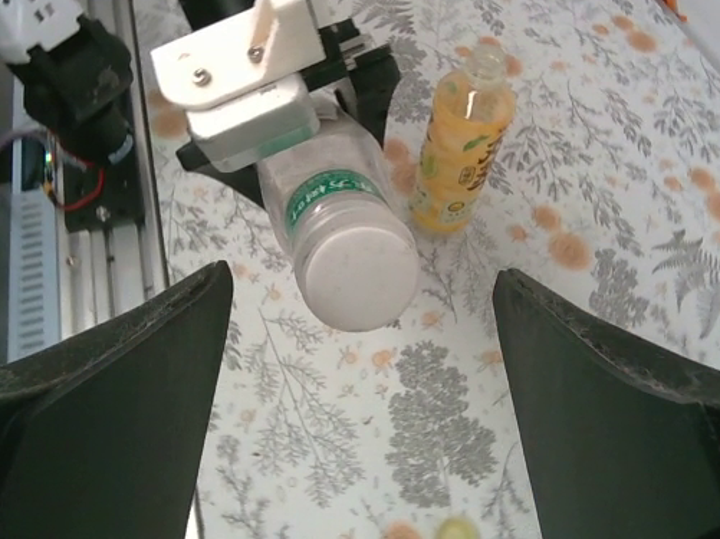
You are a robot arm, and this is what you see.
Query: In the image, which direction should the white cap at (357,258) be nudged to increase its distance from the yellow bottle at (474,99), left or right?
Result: Left.
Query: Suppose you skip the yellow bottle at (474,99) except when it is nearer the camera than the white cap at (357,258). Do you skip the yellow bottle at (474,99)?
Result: Yes.
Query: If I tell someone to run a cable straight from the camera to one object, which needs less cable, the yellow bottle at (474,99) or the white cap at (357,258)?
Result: The white cap.
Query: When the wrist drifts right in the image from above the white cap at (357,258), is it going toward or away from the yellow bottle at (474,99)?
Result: Toward.
